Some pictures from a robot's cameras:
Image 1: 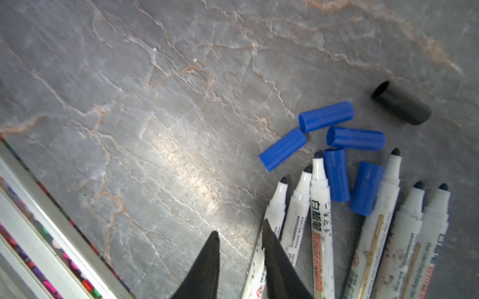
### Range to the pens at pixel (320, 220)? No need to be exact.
120 mm

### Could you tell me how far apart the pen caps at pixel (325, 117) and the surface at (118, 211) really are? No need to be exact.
177 mm

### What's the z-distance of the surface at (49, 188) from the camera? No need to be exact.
149 mm

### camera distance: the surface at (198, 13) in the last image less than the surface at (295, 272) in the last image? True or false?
false

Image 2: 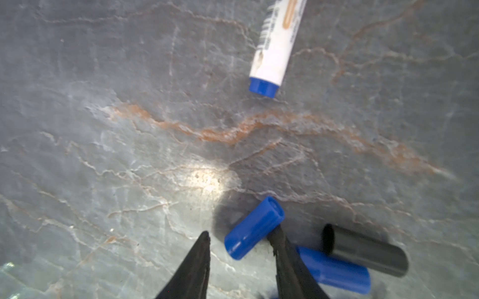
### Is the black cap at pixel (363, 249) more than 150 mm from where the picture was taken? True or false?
false

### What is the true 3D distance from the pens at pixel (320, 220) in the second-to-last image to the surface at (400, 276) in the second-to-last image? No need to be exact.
62 mm

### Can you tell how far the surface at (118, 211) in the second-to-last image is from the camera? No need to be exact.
144 mm

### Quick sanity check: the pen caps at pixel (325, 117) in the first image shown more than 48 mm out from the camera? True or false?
true

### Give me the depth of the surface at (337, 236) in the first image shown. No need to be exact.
131 mm

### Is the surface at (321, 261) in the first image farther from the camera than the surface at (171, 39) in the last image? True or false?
true

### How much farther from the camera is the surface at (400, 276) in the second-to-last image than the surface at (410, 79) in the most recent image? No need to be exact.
46 mm

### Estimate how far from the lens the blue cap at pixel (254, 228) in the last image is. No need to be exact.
89 mm

